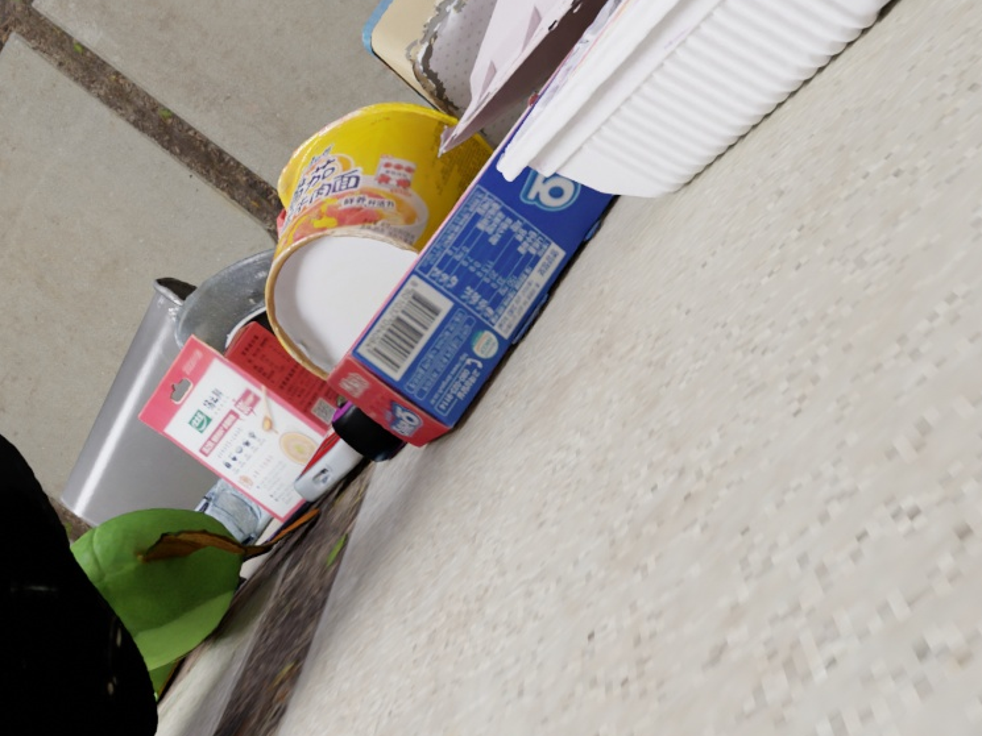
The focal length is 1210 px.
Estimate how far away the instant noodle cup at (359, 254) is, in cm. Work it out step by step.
Endpoints: (448, 116), (280, 345)
Real size ~ 15.8 cm
Apparent size = sqrt((448 - 280)**2 + (345 - 116)**2) = 284 px
Depth = focal length * real size / apparent size = 1210 * 15.8 / 284 = 67.3 cm
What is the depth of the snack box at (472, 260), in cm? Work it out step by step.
Endpoints: (557, 175), (377, 423)
Real size ~ 13.8 cm
Apparent size = sqrt((557 - 377)**2 + (423 - 175)**2) = 306 px
Depth = focal length * real size / apparent size = 1210 * 13.8 / 306 = 54.6 cm
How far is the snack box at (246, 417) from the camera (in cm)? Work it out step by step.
Endpoints: (150, 396), (305, 500)
Real size ~ 12.5 cm
Apparent size = sqrt((305 - 150)**2 + (500 - 396)**2) = 187 px
Depth = focal length * real size / apparent size = 1210 * 12.5 / 187 = 80.9 cm
